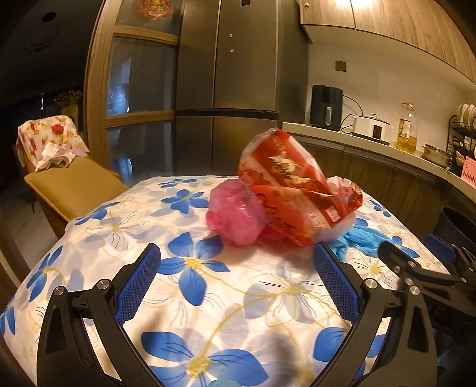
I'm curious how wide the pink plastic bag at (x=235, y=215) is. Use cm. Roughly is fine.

7 centimetres

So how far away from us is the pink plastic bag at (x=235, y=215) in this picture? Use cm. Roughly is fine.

18 centimetres

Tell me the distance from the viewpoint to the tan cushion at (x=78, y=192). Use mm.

480 millimetres

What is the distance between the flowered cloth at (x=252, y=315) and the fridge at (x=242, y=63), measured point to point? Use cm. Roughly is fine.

99 centimetres

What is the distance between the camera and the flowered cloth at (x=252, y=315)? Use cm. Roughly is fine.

15 centimetres

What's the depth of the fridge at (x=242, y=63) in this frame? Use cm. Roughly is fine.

76 centimetres

